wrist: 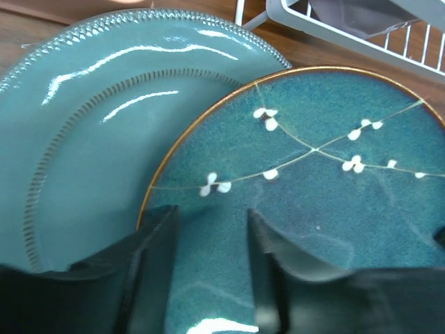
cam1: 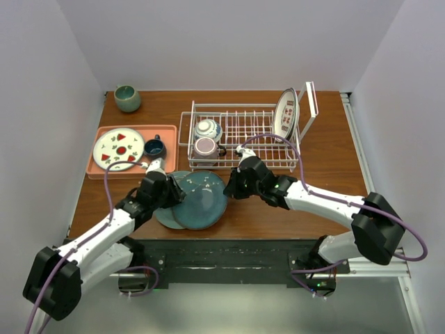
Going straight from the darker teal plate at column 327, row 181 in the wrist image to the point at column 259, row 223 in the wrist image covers 8.4 cm.
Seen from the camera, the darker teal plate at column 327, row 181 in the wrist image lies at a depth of 17.8 cm.
